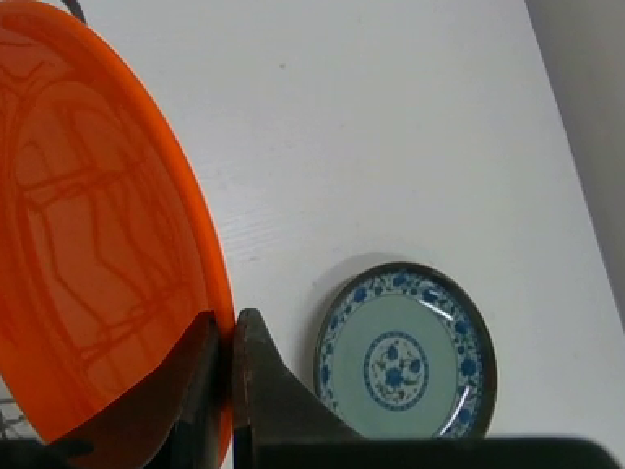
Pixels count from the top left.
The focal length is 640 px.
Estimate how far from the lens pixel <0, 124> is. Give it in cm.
18.9 cm
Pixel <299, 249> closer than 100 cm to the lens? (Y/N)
Y
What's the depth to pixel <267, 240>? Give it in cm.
42.2 cm
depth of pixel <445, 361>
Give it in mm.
470 mm
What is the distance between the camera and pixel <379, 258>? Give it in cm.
46.4 cm
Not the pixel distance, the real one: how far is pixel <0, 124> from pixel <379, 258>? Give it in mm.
314 mm
